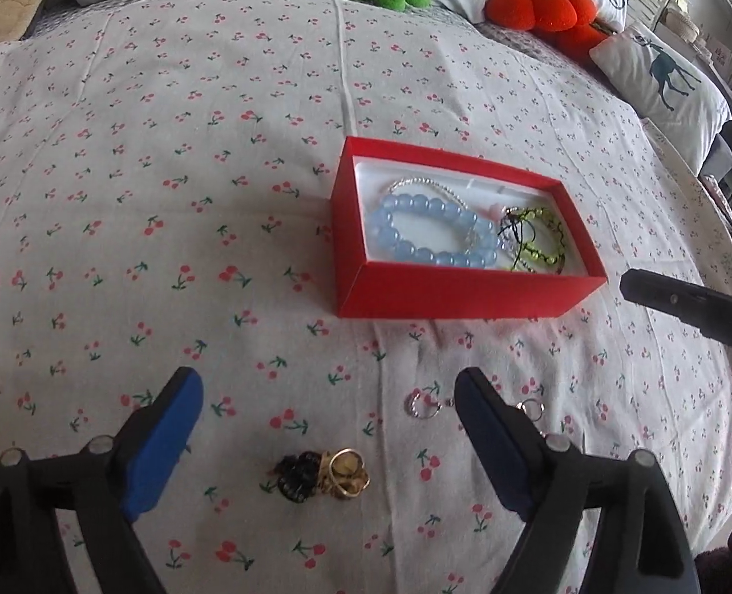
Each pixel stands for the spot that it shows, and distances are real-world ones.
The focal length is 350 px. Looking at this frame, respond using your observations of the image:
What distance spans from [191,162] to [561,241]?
0.906 ft

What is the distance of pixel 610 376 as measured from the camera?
225 millimetres

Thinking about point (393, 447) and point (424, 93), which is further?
point (424, 93)

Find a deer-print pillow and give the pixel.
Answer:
(667, 73)

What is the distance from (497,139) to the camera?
0.319m

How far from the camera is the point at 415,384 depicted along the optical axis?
0.625ft

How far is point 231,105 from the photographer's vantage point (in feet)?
0.814

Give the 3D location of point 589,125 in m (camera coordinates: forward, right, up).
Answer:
(0.414, 0.355, 0.255)

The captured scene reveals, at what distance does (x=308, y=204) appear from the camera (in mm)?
224

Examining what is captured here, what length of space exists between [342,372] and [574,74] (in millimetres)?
653

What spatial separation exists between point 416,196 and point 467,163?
0.053 m

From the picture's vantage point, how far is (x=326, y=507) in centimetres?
14.6

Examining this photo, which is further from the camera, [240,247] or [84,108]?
[84,108]

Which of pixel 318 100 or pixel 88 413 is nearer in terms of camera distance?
pixel 88 413

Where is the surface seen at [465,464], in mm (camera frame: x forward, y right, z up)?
(174, 57, -93)

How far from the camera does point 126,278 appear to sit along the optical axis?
0.166m

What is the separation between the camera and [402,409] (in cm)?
18.1

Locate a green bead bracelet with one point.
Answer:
[538,245]

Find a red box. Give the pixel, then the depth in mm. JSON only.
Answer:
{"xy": [455, 294], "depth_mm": 185}

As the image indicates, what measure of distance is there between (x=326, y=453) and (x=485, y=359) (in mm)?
111

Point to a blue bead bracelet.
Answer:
[432, 234]
